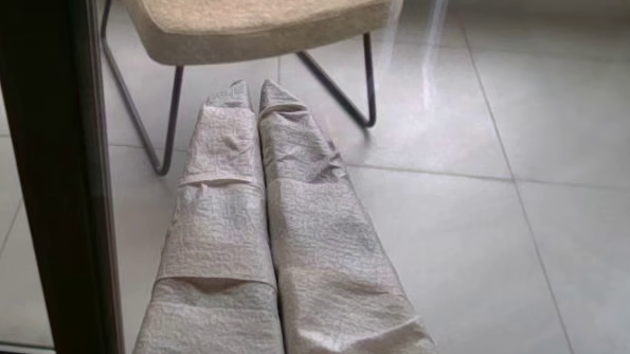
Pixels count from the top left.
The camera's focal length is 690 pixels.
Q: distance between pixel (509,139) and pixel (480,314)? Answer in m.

I'd say 0.57 metres.

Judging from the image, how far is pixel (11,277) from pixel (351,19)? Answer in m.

About 0.95 metres, straight-line.

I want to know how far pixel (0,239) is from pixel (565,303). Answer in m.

Just about 1.24 metres.

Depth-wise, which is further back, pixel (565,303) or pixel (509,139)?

Probably pixel (509,139).

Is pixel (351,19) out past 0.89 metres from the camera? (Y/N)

Y

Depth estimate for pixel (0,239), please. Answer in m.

About 1.48 metres.

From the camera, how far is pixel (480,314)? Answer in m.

1.53 metres.

